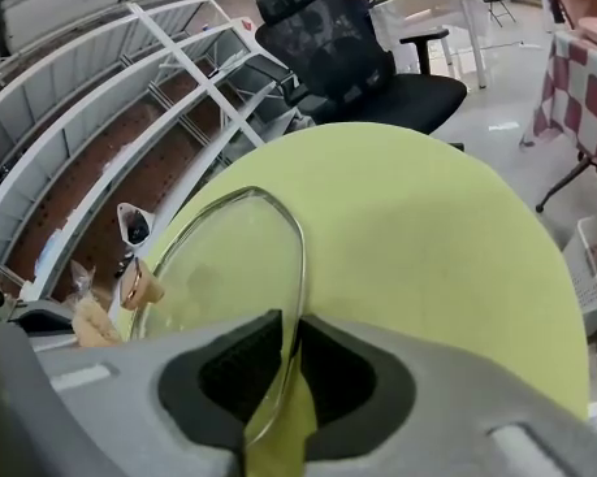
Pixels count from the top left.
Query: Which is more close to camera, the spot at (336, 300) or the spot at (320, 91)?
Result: spot at (336, 300)
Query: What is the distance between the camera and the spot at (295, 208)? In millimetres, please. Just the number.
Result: 174
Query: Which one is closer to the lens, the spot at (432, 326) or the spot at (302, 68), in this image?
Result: spot at (432, 326)
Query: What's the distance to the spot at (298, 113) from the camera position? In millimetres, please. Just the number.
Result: 2300
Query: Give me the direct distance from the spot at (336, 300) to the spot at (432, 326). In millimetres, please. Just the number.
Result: 52
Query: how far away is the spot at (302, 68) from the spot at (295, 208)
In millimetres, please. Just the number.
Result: 947
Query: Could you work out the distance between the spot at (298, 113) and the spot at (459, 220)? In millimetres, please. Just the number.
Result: 2753
